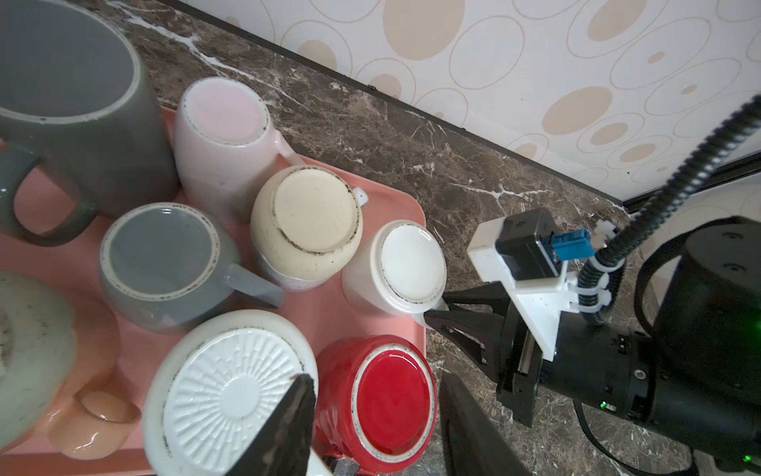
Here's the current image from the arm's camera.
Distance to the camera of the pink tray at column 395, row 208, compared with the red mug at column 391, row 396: farther.
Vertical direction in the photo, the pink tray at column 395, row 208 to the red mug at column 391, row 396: down.
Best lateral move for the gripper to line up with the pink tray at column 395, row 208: right.
